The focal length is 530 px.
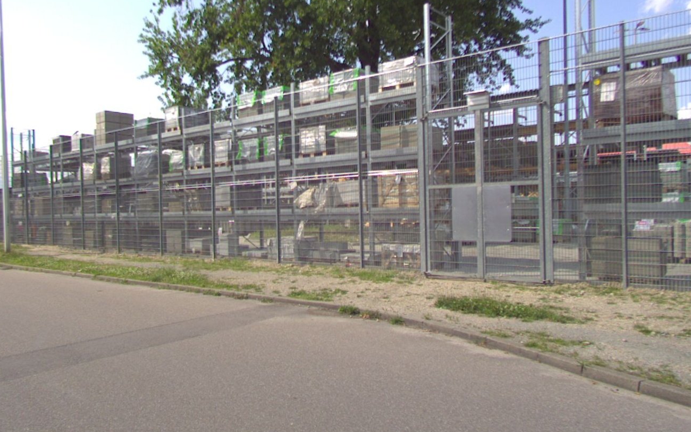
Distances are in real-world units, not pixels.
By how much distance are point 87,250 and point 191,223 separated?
6.11 m

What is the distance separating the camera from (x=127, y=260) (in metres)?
14.9

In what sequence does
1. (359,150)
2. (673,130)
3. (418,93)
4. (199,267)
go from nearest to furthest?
1. (673,130)
2. (418,93)
3. (359,150)
4. (199,267)

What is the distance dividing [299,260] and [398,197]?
2872 mm

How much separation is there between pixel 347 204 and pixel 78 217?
11984 millimetres

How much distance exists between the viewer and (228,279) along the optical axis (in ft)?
35.3

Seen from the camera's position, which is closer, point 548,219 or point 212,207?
point 548,219

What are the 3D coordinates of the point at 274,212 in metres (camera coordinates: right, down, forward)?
(-1.83, -0.10, 13.41)

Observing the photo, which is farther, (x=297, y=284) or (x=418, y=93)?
(x=418, y=93)

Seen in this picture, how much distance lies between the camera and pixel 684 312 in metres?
6.92

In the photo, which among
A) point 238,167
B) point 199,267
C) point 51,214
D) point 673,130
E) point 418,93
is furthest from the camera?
point 51,214

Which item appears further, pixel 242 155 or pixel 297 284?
pixel 242 155

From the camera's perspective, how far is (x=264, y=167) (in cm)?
1401

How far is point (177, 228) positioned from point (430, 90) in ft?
29.5

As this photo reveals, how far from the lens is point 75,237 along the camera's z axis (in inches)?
760

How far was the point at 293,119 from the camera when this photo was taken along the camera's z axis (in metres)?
14.4

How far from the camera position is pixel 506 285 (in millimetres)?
9413

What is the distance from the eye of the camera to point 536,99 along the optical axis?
31.0ft

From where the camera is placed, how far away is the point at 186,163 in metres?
16.0

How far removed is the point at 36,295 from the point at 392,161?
8228 mm

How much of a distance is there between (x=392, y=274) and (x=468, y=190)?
2.17 meters

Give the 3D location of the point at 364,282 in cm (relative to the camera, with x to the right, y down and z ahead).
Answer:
(33, 118, 974)

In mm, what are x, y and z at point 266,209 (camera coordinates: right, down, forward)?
(-2075, -171, 13711)
